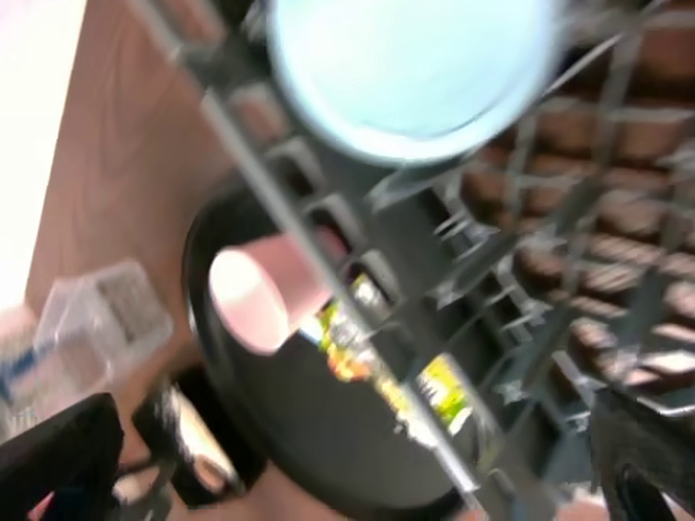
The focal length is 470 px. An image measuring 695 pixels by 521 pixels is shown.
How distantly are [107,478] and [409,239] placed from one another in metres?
0.219

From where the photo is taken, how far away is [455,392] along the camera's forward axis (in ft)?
1.027

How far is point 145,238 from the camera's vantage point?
58.6 cm

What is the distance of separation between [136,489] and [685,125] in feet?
1.365

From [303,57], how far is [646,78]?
155mm

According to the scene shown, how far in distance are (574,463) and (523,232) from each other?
0.144 m

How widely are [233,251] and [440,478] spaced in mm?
262

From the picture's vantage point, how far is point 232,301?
1.151 feet

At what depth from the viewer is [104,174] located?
0.592 meters

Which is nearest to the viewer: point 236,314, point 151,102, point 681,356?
point 681,356

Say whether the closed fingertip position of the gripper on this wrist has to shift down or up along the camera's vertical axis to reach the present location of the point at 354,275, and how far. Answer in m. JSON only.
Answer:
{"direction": "up", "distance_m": 0.026}

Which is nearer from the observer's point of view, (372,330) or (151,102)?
(372,330)

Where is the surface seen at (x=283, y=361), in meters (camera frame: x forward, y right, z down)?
(0.488, -0.066, 0.104)

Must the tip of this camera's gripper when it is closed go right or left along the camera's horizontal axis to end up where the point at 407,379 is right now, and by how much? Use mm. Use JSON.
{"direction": "right", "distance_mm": 30}

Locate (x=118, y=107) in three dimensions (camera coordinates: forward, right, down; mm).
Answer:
(511, -249, -166)

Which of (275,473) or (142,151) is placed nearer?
(142,151)

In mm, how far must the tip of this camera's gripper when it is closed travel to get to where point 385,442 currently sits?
363

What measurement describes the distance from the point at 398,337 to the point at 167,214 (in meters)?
0.371

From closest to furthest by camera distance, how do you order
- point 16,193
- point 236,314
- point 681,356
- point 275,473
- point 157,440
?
point 681,356
point 236,314
point 275,473
point 16,193
point 157,440

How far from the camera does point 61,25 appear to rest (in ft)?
1.602

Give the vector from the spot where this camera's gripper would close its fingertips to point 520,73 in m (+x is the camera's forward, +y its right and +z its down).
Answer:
(0.055, 0.055, -0.095)

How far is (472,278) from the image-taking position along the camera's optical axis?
225 mm

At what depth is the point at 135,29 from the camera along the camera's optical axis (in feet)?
1.440

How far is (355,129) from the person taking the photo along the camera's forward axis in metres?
0.172

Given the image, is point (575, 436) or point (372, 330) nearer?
point (372, 330)

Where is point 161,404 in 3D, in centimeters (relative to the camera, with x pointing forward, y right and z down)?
(76.3, -30.0, 23.3)

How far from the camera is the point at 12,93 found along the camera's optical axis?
1.751 ft
